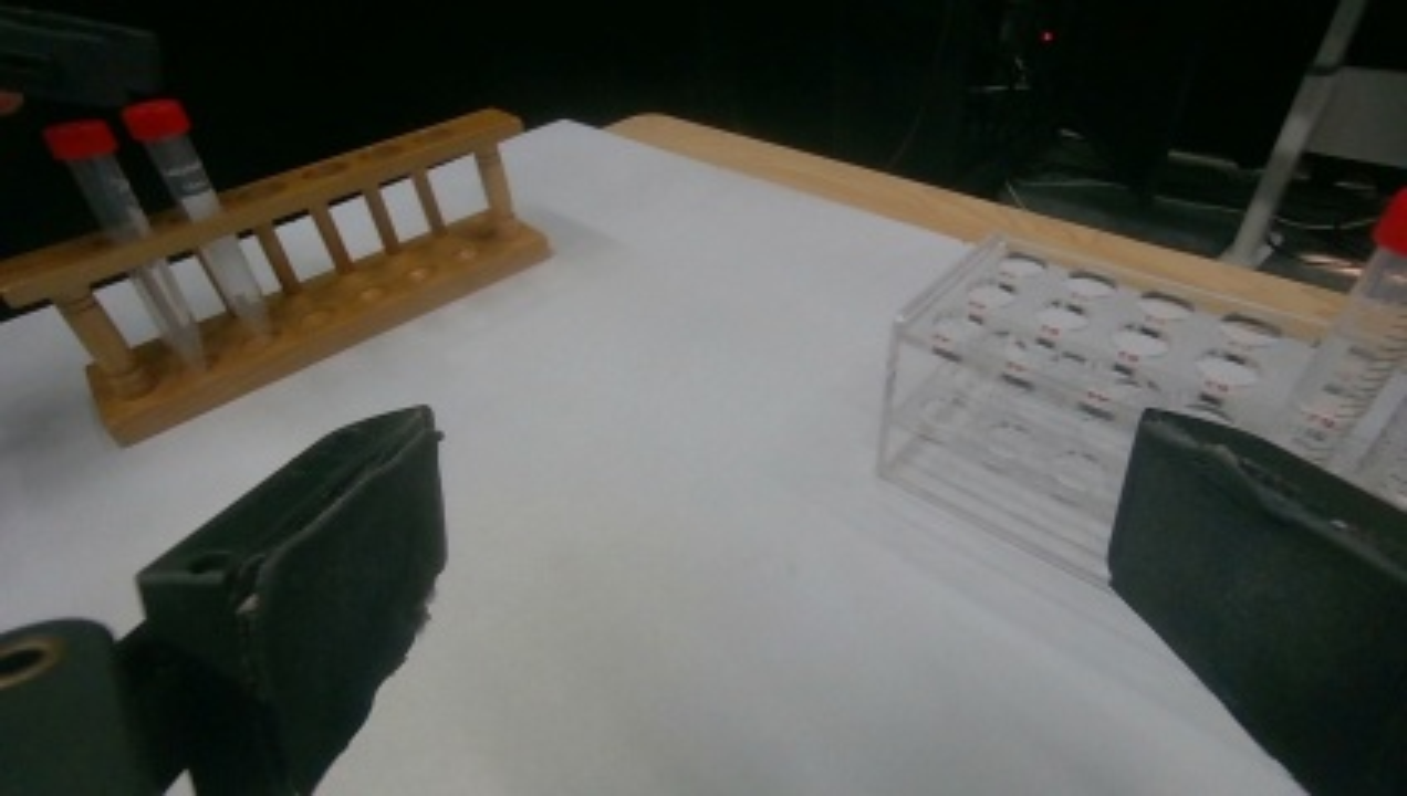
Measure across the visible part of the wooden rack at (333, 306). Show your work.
Actual size: about 9.1 cm
Opposite edges: (252, 182), (309, 363)
Size in pixels = sqrt((309 - 252)^2 + (363 - 182)^2) = 190 px
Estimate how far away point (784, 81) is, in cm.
154.3
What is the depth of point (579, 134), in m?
0.617
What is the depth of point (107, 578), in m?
0.276
